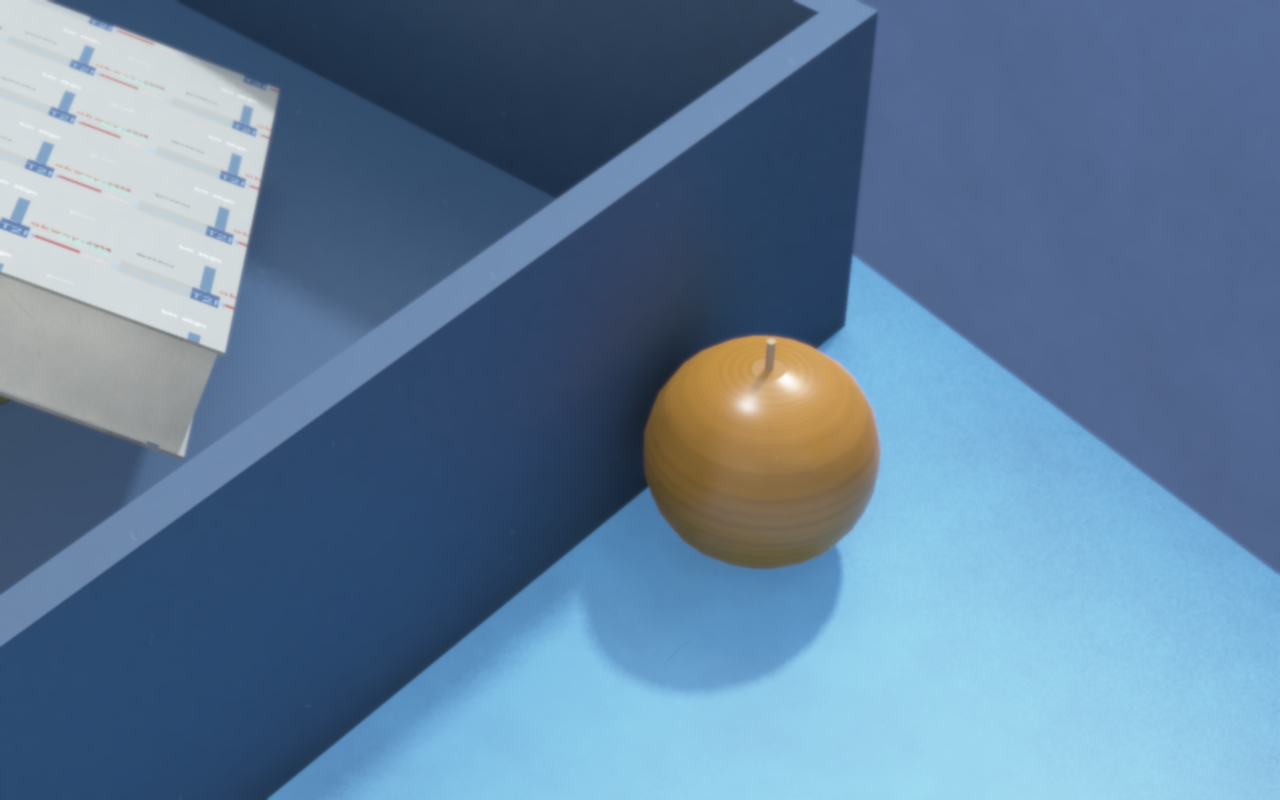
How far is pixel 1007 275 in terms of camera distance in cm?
158.6

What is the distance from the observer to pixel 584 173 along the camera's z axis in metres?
1.049

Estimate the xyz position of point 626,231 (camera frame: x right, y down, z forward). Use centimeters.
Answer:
(-0.4, -4.6, 88.4)

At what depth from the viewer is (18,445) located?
96.2cm

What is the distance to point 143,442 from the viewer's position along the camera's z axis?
2.736ft

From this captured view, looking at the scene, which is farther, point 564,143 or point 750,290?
point 564,143

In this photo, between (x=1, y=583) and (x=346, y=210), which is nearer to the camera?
(x=1, y=583)

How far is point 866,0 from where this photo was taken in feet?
5.214

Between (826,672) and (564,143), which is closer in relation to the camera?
(826,672)

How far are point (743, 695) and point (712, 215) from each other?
0.450 feet

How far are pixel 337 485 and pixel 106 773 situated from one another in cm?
9.3

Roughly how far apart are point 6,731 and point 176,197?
0.216 metres

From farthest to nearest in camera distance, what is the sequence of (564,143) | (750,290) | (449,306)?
(564,143) → (750,290) → (449,306)

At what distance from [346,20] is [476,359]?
0.892ft

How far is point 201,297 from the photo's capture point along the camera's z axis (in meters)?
0.855

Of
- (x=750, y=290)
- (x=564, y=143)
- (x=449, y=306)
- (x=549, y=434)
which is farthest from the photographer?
(x=564, y=143)

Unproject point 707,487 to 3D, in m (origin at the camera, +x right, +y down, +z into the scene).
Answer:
(0.019, 0.024, 0.901)

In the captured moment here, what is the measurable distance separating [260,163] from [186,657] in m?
0.225

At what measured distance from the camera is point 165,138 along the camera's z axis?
3.163 feet

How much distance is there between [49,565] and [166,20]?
1.370ft

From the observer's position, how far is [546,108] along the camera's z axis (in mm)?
1045

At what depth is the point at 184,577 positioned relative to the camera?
30.85 inches

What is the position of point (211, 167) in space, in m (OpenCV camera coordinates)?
(-0.127, -0.069, 0.957)
